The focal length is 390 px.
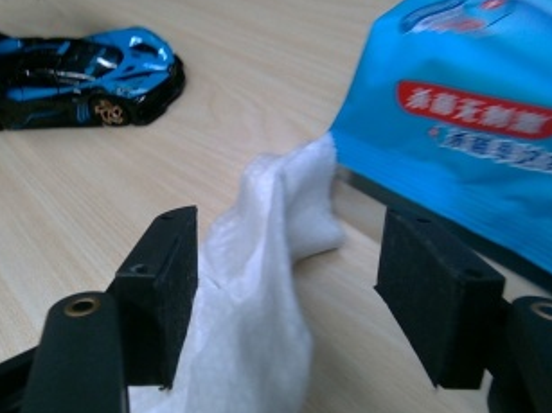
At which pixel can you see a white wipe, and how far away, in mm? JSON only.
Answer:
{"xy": [267, 261], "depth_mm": 129}

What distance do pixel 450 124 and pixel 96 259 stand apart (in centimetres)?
14.9

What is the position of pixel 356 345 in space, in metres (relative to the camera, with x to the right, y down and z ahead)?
(0.027, 0.047, 0.133)

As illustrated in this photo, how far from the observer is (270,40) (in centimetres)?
25.5

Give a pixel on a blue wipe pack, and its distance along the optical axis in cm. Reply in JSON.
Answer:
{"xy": [518, 117], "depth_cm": 11.6}

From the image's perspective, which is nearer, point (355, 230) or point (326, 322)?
point (326, 322)

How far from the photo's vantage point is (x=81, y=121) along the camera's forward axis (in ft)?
0.733

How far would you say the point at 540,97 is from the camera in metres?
0.111

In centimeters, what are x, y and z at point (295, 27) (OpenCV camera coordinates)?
(1.3, -11.9, 26.1)

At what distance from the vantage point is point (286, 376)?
112mm

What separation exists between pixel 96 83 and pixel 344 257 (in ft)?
0.541

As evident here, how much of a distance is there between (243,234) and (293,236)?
19 mm

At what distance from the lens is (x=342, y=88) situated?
21.5 centimetres

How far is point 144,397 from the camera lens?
116 mm

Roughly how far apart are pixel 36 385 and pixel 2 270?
155mm

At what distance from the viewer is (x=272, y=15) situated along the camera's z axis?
276mm

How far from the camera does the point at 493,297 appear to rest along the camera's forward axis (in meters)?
0.070

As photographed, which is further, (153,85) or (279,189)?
(153,85)

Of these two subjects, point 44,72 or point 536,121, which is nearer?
point 536,121
